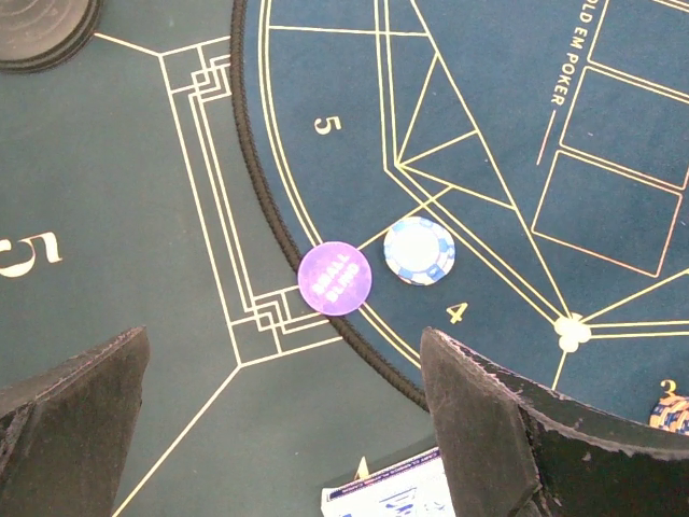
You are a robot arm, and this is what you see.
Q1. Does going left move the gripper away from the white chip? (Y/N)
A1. Y.

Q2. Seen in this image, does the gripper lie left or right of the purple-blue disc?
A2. left

